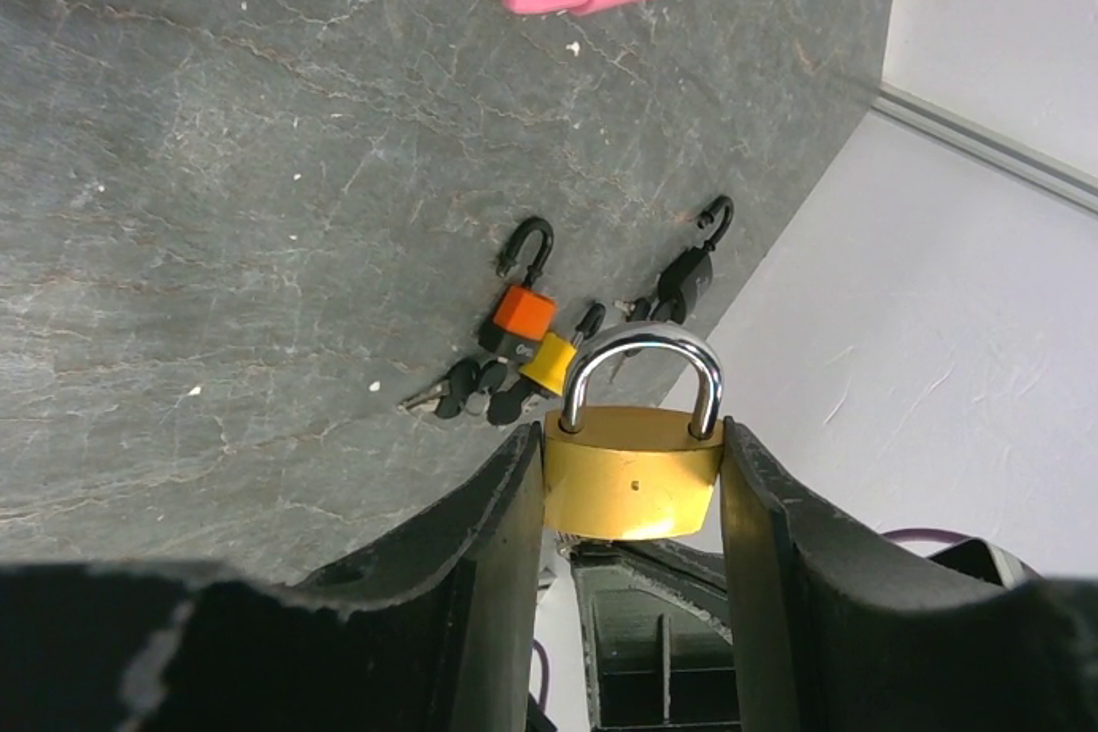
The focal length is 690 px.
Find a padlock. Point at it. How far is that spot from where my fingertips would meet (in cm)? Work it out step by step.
Where the fingertips would meet: at (634, 438), depth ≈ 14.9 cm
Padlock: at (630, 454), depth ≈ 13.7 cm
Ahead = object depth - fingertip depth = 13.7 - 14.9 = -1.2 cm
Right of the fingertips ≈ -0.1 cm
Down from the fingertips ≈ 0.2 cm
Total distance = √(ahead² + right² + down²) = √((-1.2)² + (-0.1)² + 0.2²) = 1.2 cm
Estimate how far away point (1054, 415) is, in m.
0.753
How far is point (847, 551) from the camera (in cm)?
8.0
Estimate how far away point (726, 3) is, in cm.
43.8
